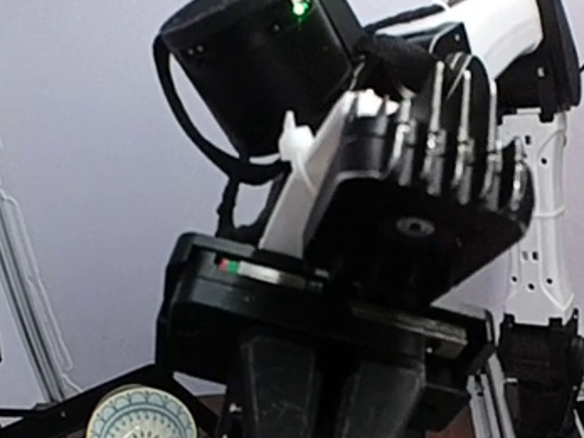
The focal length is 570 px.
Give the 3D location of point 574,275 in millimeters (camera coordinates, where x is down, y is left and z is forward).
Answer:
(69, -386, 706)

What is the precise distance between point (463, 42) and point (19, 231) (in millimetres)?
804

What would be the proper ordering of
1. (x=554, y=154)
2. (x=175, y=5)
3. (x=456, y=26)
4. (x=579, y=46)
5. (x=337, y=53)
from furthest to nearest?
(x=175, y=5) → (x=579, y=46) → (x=554, y=154) → (x=456, y=26) → (x=337, y=53)

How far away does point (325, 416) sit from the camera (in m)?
0.143

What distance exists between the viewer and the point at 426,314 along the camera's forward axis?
0.531ft

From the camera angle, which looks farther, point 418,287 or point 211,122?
point 211,122

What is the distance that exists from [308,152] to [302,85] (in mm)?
62

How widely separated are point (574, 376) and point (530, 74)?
0.928ft

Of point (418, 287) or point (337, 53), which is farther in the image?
point (337, 53)

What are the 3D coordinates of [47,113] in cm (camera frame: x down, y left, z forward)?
(-16.9, 37.4, 81.3)

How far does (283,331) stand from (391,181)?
71 mm

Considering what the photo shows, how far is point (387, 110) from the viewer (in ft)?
0.293

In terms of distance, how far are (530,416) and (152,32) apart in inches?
26.71

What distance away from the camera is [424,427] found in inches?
7.11

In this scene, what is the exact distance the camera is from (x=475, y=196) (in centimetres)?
8.6

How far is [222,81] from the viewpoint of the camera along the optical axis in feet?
0.614

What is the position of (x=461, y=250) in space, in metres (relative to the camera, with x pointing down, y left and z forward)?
(0.005, -0.032, 0.102)

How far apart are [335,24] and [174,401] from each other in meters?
0.515

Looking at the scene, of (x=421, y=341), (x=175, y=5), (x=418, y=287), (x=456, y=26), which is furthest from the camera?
(x=175, y=5)

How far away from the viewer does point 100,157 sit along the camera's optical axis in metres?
0.811

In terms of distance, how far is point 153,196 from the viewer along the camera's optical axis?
809 mm

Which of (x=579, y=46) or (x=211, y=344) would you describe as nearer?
(x=211, y=344)

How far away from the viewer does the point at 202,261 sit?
0.155 meters
